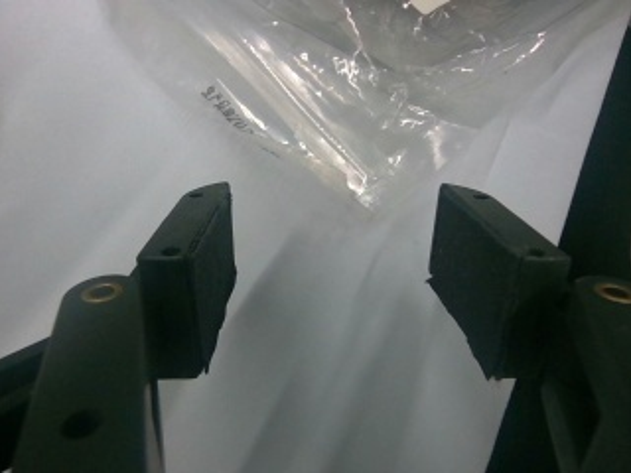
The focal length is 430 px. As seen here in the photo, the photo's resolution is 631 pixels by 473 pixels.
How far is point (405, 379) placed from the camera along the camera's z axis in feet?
0.334

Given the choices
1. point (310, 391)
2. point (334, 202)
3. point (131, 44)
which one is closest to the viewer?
point (310, 391)

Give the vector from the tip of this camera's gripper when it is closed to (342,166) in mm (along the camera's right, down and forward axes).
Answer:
(0, -28, 18)

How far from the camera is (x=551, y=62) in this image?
6.29 inches

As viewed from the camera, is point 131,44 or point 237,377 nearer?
point 237,377

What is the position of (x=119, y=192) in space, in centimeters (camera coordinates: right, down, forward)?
(-5.7, -1.3, 12.3)

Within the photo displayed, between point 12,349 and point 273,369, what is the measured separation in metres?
0.063

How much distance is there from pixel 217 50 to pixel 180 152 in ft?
0.157

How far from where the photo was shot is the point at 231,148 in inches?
5.21

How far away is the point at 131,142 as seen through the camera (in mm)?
132

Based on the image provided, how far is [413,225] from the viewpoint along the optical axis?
0.122 meters

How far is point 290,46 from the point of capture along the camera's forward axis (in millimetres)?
156

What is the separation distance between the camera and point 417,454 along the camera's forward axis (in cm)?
9.4

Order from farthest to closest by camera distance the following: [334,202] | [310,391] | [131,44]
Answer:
[131,44]
[334,202]
[310,391]

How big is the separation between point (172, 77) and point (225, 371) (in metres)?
0.102

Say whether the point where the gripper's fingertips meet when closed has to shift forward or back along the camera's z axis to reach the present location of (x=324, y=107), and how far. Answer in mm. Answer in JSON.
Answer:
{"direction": "forward", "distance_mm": 30}

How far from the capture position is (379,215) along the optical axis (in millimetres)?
123

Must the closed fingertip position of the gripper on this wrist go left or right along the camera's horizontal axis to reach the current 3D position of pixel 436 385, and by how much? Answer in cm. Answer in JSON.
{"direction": "right", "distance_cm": 2.1}

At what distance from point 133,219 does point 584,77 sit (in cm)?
16.3

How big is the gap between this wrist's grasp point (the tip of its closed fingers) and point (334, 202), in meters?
0.021

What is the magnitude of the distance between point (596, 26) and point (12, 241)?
0.220 meters

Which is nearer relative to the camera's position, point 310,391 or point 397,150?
point 310,391

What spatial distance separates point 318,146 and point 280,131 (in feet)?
0.044

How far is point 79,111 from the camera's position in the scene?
0.451 feet

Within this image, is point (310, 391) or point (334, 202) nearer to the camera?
point (310, 391)

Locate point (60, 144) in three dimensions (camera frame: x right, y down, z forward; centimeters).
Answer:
(-8.0, -2.9, 13.0)

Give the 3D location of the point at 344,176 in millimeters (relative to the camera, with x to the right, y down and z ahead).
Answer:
(9, -18, 129)
